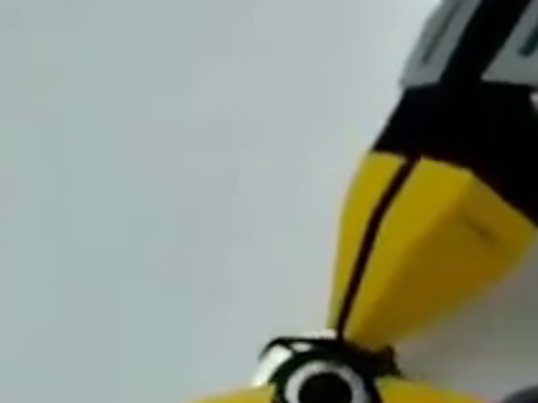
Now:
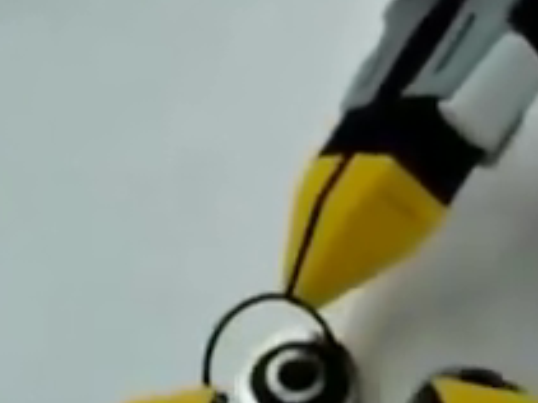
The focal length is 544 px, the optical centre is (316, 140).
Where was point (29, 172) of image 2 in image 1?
[22, 146]
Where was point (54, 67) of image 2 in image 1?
[60, 27]
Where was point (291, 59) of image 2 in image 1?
[327, 15]
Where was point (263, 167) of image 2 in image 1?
[295, 140]
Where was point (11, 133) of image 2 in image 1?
[7, 102]
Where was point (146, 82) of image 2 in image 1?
[160, 41]
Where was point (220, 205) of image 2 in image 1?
[243, 188]
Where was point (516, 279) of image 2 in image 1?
out of view
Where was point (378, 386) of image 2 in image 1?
out of view
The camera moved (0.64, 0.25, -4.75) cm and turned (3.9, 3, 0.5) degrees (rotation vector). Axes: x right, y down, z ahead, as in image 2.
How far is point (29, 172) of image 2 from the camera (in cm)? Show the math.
In image 1: (22, 146)
Lens distortion: too large to triangulate
Estimated depth ≈ 28.6 cm
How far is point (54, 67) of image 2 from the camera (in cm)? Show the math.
In image 1: (60, 27)
Lens distortion: too large to triangulate
Estimated depth ≈ 39.3 cm
